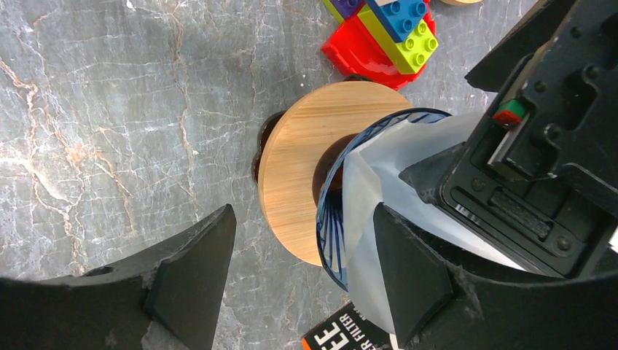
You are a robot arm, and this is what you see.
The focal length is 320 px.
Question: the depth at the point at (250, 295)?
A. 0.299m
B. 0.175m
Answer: A.

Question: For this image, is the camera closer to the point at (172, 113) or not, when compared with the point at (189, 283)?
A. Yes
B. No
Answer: B.

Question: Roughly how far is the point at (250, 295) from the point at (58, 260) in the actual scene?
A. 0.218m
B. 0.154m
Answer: B.

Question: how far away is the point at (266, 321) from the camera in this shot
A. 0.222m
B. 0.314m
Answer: B.

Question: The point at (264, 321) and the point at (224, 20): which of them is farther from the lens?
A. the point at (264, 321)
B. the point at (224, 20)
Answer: A.

